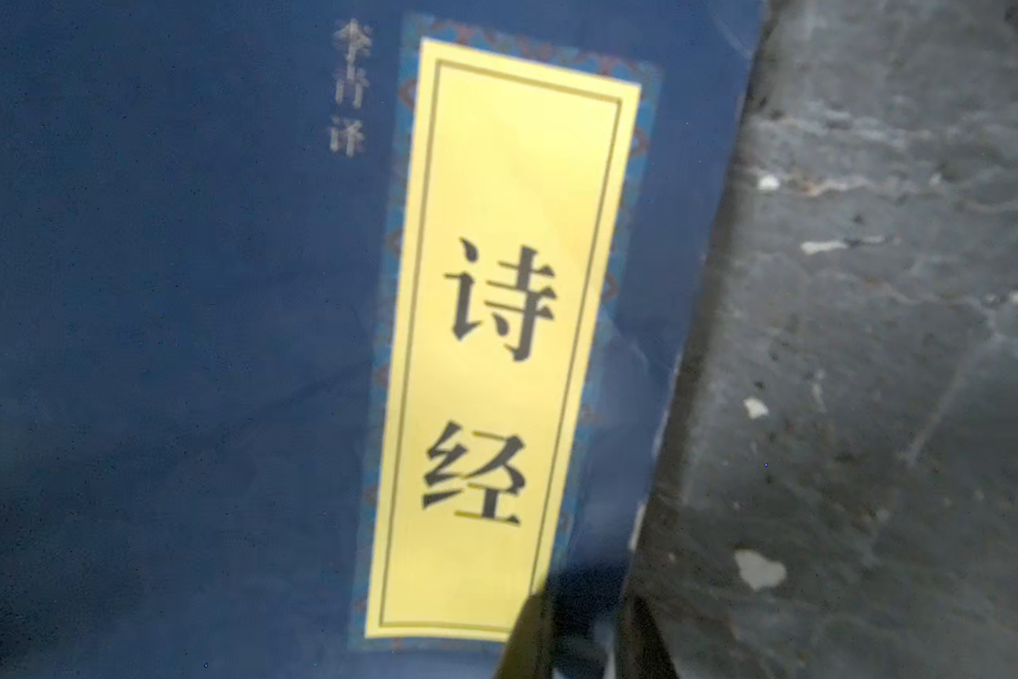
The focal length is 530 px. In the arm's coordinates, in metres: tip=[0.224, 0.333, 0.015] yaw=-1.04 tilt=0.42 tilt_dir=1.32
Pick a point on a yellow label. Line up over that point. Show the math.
Yellow label: pixel (490, 387)
Going straight down, the gripper lands at: (582, 617)
Error right in the image ≈ -0.012 m
Error up in the image ≈ 0.042 m
Image right, in the arm's axes = (cos(yaw), sin(yaw)) = (cos(-1.04), sin(-1.04)) = (0.506, -0.862)
Image up, in the arm's axes = (-sin(yaw), cos(yaw)) = (0.862, 0.506)
Move = error right * image right + error up * image up = -0.012 * (0.506, -0.862) + 0.042 * (0.862, 0.506) = (0.030, 0.032) m
Goal = tip + move = (0.224, 0.333) + (0.030, 0.032) = (0.254, 0.365) m
Distance to move = sqrt(0.030^2 + 0.032^2) = 0.044 m
Lined up before the move (within 0.02 m)? 0.044 >= 0.02, so no
